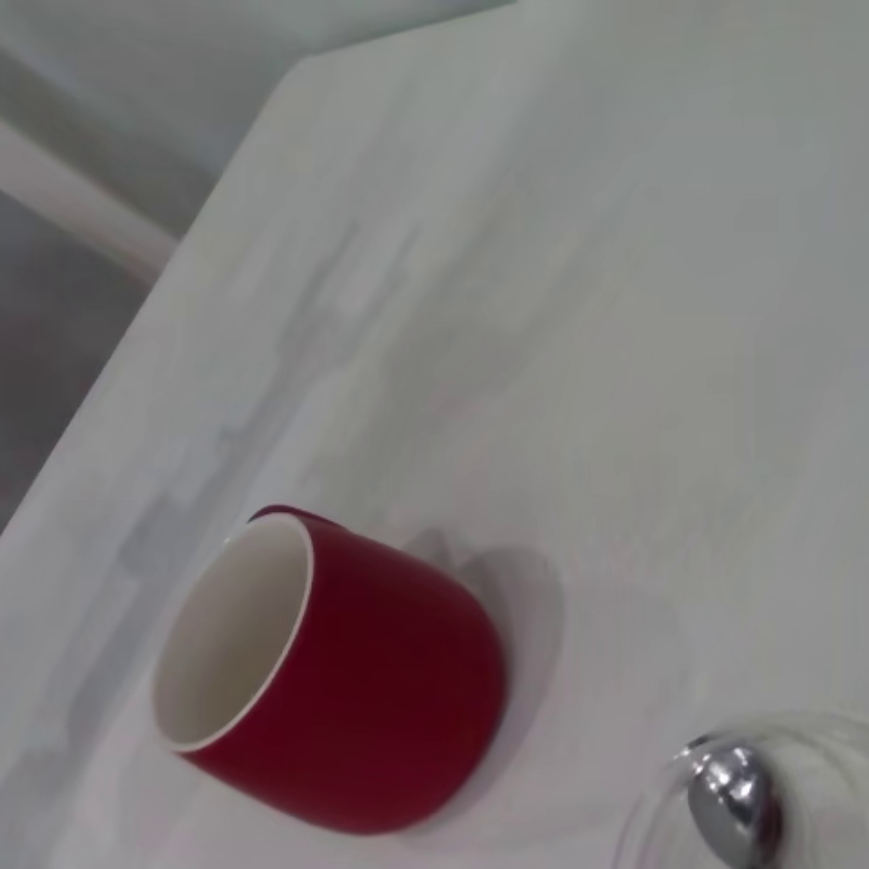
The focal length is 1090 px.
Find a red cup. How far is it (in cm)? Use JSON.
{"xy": [337, 688], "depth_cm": 31.4}
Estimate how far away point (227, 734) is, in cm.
30.2
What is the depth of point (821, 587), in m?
0.298
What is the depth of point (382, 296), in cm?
55.6
